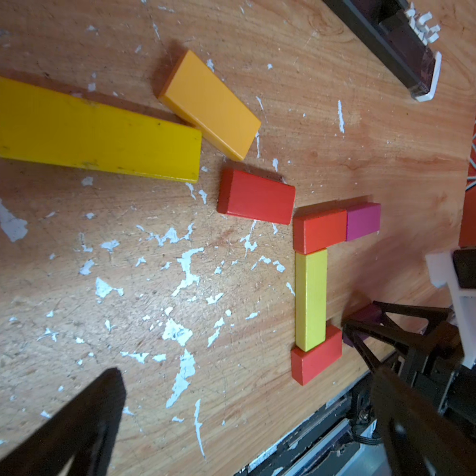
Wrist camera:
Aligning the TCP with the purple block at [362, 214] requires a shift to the right.
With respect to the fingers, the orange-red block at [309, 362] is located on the right.
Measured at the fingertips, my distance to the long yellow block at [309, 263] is 0.151 m.
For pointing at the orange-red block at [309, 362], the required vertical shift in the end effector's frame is down.
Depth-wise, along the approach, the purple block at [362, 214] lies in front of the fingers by 0.184 m.
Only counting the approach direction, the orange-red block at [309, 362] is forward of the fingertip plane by 0.110 m.
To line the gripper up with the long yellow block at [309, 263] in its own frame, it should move 0.056 m right and 0.042 m down.
